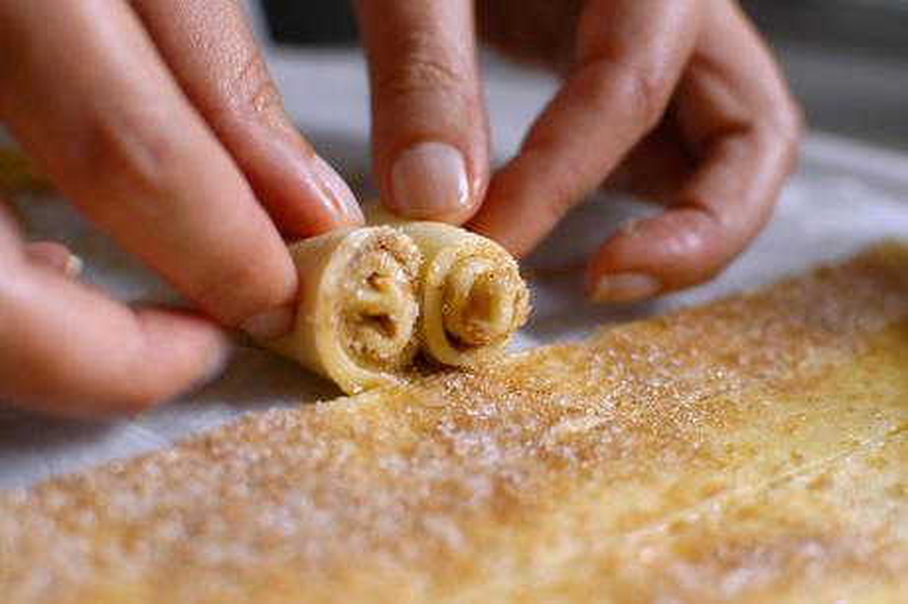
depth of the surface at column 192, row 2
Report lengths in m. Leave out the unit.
0.281
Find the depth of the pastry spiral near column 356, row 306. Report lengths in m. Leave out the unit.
0.279
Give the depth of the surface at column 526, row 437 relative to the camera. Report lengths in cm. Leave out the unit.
26.9
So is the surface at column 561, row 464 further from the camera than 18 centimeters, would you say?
Yes.
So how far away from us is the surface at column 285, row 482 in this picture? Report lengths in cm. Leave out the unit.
25.1
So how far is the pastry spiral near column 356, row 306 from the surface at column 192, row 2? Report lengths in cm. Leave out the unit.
5.4
